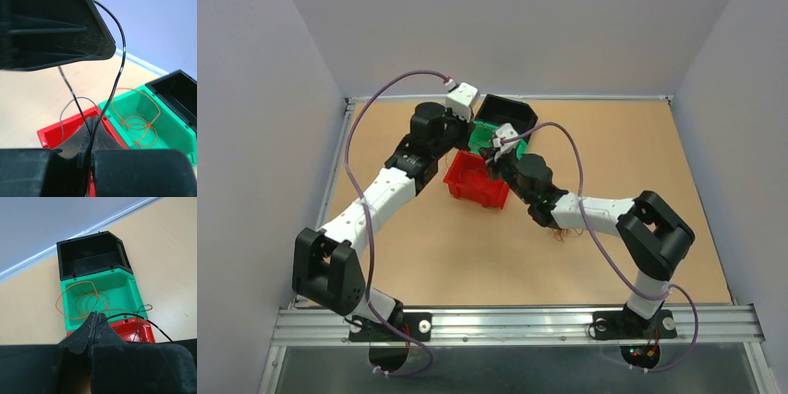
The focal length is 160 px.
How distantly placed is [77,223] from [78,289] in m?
0.234

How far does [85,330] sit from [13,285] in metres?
0.443

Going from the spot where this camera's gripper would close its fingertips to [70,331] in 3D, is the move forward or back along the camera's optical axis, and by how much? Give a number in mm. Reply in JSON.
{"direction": "forward", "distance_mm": 167}

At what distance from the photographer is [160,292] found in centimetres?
41.5

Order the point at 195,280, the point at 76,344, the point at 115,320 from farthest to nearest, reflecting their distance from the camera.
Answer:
the point at 195,280 > the point at 115,320 > the point at 76,344

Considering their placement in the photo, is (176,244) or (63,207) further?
(176,244)

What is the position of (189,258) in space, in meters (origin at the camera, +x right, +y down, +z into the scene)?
(0.260, -0.105, 0.449)

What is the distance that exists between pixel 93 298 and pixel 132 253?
0.597ft

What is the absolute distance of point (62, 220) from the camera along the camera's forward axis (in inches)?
18.49

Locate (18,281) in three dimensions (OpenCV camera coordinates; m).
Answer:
(-0.232, -0.041, 0.474)

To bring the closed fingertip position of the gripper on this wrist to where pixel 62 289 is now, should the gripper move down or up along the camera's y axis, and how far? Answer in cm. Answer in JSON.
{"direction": "up", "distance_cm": 3.1}

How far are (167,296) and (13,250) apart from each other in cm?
44.1

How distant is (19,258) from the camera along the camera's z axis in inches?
19.30

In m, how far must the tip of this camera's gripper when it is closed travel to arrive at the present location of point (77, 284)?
0.238

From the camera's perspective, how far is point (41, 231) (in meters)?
0.461

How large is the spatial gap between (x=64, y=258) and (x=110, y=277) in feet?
0.459

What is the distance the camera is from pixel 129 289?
1.269ft

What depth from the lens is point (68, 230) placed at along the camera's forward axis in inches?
19.92

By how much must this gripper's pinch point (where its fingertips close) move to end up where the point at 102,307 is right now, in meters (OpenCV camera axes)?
(0.010, 0.013, 0.262)

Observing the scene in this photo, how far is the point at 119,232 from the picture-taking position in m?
0.514

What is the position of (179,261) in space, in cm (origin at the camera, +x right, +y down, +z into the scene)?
(23.1, -9.6, 44.8)

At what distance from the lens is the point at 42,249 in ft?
1.670

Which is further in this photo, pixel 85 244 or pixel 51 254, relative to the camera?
pixel 51 254

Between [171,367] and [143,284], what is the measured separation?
416mm

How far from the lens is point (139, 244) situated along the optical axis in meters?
0.487

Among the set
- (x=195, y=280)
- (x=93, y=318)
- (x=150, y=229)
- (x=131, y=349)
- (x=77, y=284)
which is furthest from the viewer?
(x=150, y=229)

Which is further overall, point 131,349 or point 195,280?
point 195,280
